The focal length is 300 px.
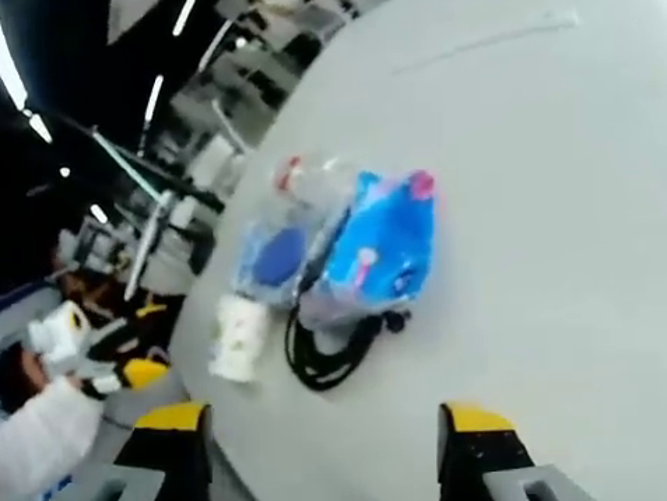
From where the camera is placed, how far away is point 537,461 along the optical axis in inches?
3.67

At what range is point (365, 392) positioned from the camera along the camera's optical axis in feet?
0.633

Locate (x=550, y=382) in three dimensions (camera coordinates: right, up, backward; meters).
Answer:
(0.114, -0.065, -0.112)

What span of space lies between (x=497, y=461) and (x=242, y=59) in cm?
437.3

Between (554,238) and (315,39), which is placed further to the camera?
(315,39)

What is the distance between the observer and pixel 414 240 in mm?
197

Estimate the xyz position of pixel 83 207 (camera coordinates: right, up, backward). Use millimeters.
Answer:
(-3334, 659, -2900)

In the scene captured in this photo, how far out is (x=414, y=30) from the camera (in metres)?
0.429

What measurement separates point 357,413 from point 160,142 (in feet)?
15.373

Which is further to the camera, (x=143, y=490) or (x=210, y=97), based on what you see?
(x=210, y=97)

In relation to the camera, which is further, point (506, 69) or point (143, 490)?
point (506, 69)

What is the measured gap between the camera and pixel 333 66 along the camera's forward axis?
644 millimetres

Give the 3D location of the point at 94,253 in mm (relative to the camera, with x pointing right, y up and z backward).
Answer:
(-3202, 23, -3034)

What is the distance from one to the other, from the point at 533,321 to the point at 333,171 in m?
0.226

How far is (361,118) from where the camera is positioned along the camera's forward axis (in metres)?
0.394

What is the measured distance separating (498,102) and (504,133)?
4.5 centimetres

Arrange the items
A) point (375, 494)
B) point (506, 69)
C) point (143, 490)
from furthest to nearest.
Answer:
point (506, 69) → point (375, 494) → point (143, 490)

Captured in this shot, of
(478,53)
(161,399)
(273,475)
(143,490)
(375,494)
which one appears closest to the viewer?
(143,490)

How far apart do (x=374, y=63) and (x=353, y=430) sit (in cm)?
56.0

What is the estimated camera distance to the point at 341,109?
1.513 ft

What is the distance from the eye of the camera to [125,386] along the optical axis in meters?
0.236

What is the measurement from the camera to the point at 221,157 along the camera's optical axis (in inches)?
73.56

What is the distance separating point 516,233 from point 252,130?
4442mm
